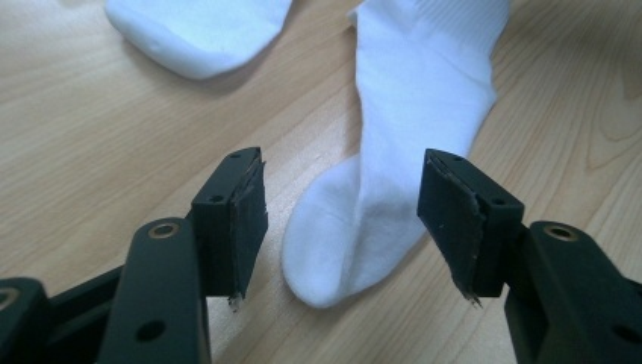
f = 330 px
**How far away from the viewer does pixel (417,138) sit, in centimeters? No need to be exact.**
15 cm

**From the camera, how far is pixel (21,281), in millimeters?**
58 mm

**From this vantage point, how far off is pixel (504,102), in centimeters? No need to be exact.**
18 cm

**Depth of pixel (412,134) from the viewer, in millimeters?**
153 mm

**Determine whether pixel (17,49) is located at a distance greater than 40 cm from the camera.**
No

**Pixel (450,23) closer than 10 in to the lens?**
Yes

